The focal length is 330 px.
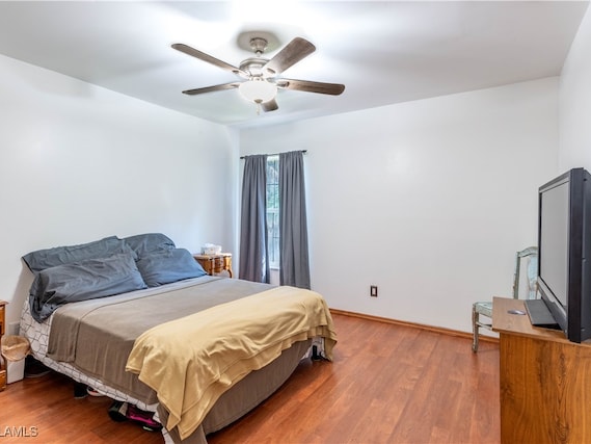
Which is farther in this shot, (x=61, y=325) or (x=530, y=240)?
(x=530, y=240)

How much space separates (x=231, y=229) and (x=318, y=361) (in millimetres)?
2643

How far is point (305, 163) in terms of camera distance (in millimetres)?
4464

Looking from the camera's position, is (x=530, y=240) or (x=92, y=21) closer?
(x=92, y=21)

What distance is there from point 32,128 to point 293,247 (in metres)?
2.96

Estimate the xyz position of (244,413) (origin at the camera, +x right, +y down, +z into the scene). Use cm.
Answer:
(-31, 117, 205)

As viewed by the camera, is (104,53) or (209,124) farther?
(209,124)

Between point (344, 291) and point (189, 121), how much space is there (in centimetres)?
297

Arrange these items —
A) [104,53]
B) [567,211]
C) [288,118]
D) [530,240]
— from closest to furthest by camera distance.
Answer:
1. [567,211]
2. [104,53]
3. [530,240]
4. [288,118]

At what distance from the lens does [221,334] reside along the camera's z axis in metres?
1.91

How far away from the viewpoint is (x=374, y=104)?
12.5ft

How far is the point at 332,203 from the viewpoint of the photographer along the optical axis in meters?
4.28

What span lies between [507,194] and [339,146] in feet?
6.37

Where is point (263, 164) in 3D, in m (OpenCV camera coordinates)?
(-0.46, -0.81, 4.72)

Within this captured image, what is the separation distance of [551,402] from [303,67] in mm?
2700

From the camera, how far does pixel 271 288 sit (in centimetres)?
294

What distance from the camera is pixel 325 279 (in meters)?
4.36

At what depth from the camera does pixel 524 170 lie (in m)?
3.14

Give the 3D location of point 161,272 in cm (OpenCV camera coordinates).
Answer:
(-131, 50, 326)

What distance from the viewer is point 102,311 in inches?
89.9

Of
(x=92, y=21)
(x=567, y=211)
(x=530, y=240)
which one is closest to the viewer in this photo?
(x=567, y=211)

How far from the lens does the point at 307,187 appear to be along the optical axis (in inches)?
175

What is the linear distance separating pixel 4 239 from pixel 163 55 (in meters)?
1.96
